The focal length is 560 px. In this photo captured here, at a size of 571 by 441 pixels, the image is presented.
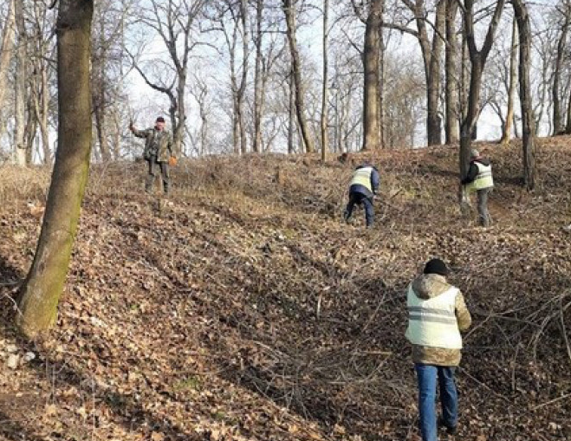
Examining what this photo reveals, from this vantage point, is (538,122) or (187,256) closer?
(187,256)

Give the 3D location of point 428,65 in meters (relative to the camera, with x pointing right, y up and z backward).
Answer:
(5.33, 5.78, -20.90)

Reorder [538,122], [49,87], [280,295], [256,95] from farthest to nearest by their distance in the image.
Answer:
1. [538,122]
2. [49,87]
3. [256,95]
4. [280,295]

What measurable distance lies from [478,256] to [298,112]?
11596 mm

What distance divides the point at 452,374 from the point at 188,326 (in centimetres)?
349

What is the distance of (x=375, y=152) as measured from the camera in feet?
59.1

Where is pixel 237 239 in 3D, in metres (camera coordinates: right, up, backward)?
(-0.84, -0.33, -9.72)

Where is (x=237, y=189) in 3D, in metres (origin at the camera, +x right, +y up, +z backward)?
(-1.17, 0.76, -13.60)

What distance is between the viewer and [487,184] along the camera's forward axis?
10941 mm

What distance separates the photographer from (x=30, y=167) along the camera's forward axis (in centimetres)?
1632

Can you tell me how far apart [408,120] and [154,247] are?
127ft

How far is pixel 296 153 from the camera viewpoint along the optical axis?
19096 millimetres

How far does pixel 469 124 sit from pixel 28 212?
9.17 m

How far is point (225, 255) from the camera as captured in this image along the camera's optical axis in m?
9.12

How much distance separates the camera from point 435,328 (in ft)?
17.2

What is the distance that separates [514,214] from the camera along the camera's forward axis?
1243cm

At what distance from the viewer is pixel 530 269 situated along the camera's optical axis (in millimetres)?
8462

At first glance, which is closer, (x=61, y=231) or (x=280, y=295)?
(x=61, y=231)

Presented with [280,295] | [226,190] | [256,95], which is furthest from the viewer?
[256,95]

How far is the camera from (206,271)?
862 centimetres

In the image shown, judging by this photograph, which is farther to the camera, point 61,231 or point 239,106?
point 239,106

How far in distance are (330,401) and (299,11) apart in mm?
15476

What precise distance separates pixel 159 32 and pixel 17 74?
9912 millimetres
